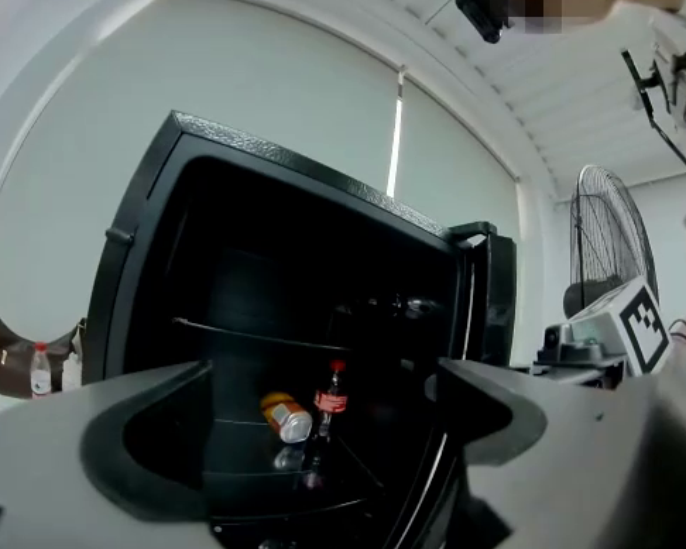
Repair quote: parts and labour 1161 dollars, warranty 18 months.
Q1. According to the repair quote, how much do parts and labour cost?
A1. 1161 dollars

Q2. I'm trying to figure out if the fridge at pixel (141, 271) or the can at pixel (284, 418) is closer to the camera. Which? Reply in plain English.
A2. It's the fridge.

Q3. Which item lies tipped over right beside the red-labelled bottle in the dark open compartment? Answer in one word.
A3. Can

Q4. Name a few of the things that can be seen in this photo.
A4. Mini fridge, can, bottles, fan, gripper

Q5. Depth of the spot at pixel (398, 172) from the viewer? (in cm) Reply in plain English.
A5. 107.3 centimetres from the camera.

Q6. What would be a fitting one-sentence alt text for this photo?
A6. A gripper's wide-angle camera looks into an open black mini fridge holding drinks, with a fan in the background.

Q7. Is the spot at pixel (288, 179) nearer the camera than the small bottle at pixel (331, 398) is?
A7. yep

